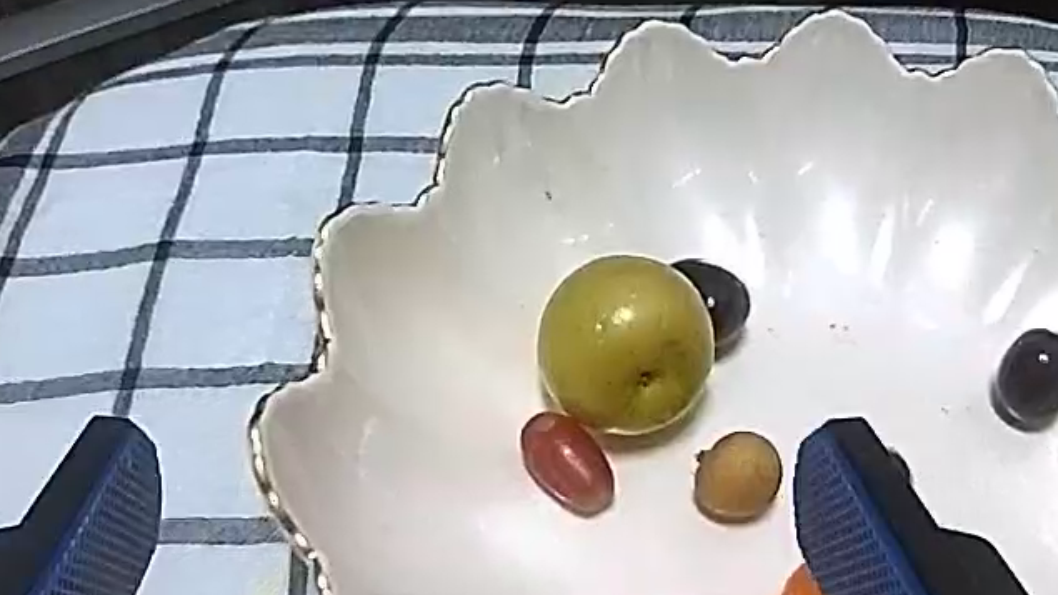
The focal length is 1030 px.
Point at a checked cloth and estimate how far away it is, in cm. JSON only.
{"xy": [152, 262], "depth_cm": 34.0}
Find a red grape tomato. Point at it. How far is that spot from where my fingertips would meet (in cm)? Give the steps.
Where the fingertips would meet: at (474, 431), depth ≈ 13.1 cm
Red grape tomato: at (572, 459), depth ≈ 26.2 cm
Forward = object depth - fingertip depth = 26.2 - 13.1 = 13.1 cm
Right of the fingertips ≈ 2.5 cm
Down from the fingertips ≈ 4.3 cm
Total distance = √(forward² + right² + down²) = √(13.1² + 2.5² + 4.3²) = 14.0 cm
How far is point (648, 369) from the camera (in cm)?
25.9
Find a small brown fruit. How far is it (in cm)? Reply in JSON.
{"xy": [732, 472], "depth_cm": 25.1}
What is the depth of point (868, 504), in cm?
9.6
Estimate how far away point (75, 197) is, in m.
0.364
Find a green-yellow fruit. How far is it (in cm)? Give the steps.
Location: (627, 347)
Edge pixels: (603, 430), (646, 258)
Size in the image = √((646 - 603)² + (430 - 258)²) = 177 px
Physical size ≈ 4.7 cm
Depth = focal length × physical size / size in the image = 1030 × 4.7 / 177 = 27.4 cm
